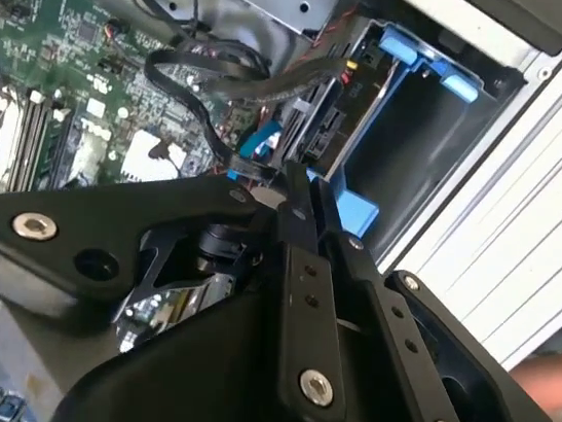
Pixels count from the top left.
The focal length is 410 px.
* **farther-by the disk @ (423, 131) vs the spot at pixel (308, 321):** 164 millimeters.
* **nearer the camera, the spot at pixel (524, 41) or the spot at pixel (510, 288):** The spot at pixel (524, 41).
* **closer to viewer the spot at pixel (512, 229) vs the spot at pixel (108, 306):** The spot at pixel (108, 306).
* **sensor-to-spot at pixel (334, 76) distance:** 180 millimeters.
